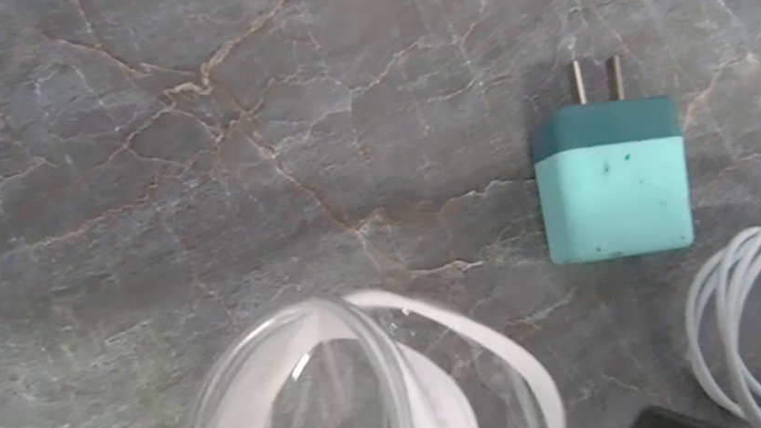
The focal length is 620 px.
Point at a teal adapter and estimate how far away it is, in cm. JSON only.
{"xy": [618, 188], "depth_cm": 18.7}
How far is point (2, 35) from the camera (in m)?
0.191
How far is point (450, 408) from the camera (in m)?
0.123
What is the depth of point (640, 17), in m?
0.223
